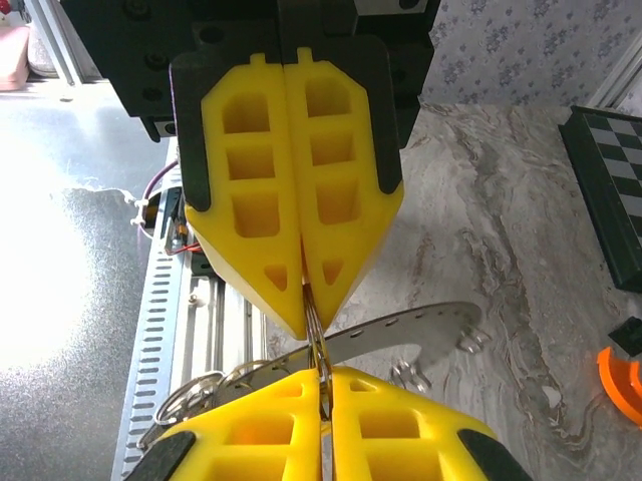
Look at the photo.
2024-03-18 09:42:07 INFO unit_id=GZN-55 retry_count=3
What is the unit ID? GZN-55
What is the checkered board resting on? The marbled surface
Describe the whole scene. Two pairs of yellow gripper fingers with black parts meet near the middle of the view, with thin shiny metal pieces between them. A curved metal strip with rings and small holes along its edge is behind them, above a grey-brown marbled surface. A metal rail runs along the left beside a dark, shiny surface, and a checkered board and an orange curved object are at the right.
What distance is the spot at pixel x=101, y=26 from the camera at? Roughly 9.8 centimetres
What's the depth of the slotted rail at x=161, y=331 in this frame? Roughly 40.4 centimetres
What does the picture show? Yellow robotic gripper fingers hold thin metal pieces near a curved metal strip over a marbled surface.
